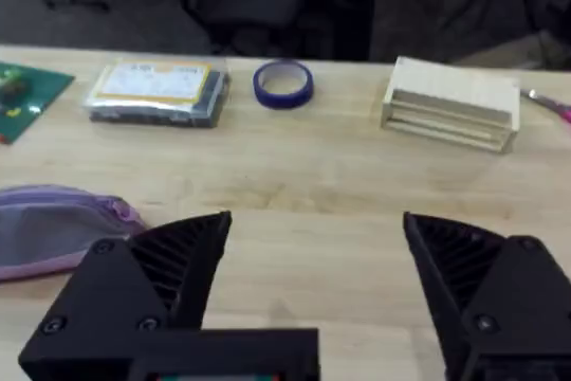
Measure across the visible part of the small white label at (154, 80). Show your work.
Actual span ≈ 15.0 cm
Opposite edges: (105, 78), (202, 83)
Span in pixels = √((202 - 105)² + (83 - 78)²) = 97 px
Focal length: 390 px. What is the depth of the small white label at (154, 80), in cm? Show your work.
Distance = focal length · actual span / span in pixels = 390 · 15.0 / 97 = 60.3 cm
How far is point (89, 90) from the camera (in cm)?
58.1
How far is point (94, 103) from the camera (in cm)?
56.5
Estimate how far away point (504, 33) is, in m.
2.24
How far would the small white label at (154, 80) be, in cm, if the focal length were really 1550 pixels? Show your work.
Distance = focal length · actual span / span in pixels = 1550 · 15.0 / 97 = 239.7 cm
